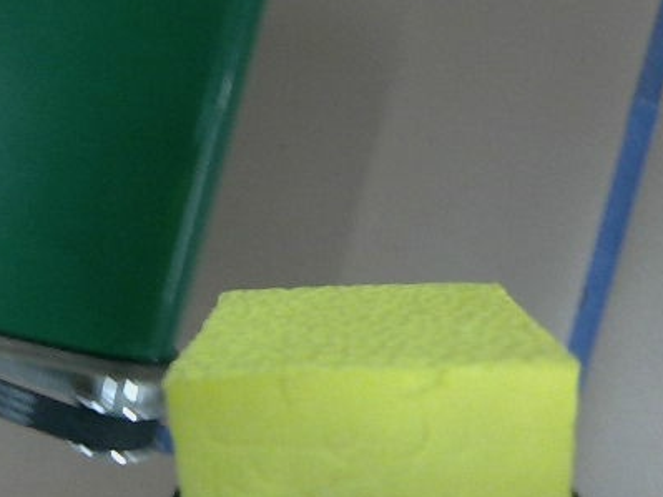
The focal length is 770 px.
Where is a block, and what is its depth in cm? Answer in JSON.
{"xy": [374, 434], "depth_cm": 10.4}
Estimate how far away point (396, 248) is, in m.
0.280
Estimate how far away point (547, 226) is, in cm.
28.2
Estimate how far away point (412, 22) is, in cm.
27.4
